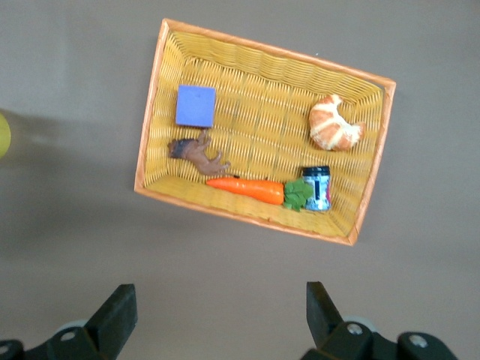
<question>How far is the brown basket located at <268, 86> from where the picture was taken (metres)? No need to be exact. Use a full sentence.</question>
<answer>Seen from the camera, the brown basket located at <268, 86> lies at a depth of 0.53 m.</answer>
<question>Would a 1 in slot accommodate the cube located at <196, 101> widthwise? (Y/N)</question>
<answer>N</answer>
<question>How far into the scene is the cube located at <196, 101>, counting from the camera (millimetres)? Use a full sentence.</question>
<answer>The cube located at <196, 101> appears at a camera distance of 469 mm.</answer>
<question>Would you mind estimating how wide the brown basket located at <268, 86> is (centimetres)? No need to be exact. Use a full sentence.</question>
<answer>Width-wise, the brown basket located at <268, 86> comes in at 40 cm.</answer>
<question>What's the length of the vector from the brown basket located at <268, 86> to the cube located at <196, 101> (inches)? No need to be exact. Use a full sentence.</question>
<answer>The distance separating the brown basket located at <268, 86> and the cube located at <196, 101> is roughly 6 in.</answer>
